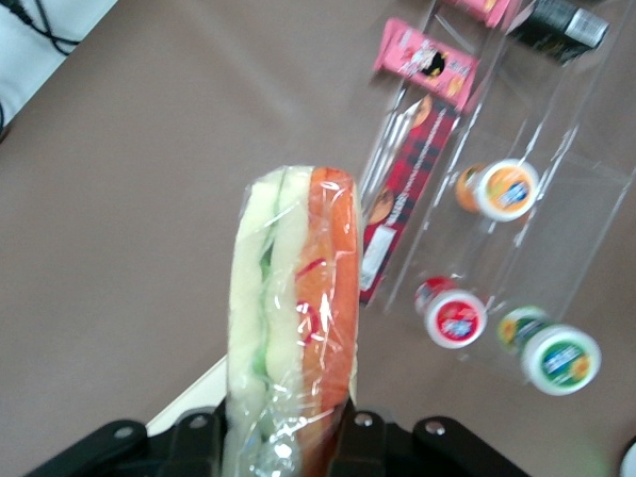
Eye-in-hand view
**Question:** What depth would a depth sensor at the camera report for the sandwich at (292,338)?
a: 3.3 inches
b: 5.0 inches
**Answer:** b: 5.0 inches

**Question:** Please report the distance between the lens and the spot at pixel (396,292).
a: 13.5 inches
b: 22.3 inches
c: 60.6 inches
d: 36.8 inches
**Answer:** b: 22.3 inches

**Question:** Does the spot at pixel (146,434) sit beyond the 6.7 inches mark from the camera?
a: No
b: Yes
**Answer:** a: No

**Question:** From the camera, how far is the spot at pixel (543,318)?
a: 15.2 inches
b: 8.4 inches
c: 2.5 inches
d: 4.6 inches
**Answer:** a: 15.2 inches

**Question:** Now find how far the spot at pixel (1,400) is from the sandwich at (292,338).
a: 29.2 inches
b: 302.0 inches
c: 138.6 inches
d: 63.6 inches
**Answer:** a: 29.2 inches

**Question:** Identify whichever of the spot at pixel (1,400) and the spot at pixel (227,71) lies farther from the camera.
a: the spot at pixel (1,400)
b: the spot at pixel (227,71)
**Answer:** a: the spot at pixel (1,400)

